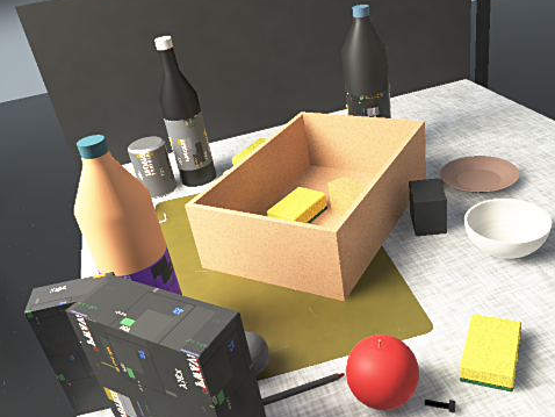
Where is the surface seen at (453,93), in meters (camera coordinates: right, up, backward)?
(0.455, 0.298, -1.433)

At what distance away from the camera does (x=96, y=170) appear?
2.105 feet

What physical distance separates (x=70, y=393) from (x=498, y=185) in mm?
768

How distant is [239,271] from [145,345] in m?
0.380

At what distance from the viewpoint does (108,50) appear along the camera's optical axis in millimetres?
1237

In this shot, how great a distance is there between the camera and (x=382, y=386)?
59.7cm

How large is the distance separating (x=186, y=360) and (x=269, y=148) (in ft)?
1.995

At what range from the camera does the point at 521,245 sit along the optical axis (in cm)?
77.9

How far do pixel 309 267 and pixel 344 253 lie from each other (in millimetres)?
59

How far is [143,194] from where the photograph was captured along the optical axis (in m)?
0.670

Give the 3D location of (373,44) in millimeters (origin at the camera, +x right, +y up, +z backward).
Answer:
(178, 304, -1037)

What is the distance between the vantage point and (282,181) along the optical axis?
110.9 centimetres

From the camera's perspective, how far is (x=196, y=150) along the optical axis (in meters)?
1.164

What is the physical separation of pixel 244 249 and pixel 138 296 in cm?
30.5

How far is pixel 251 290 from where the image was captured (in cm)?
86.8

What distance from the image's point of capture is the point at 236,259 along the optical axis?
887 mm

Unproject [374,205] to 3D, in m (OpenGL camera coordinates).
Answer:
(0.149, 0.005, -0.859)
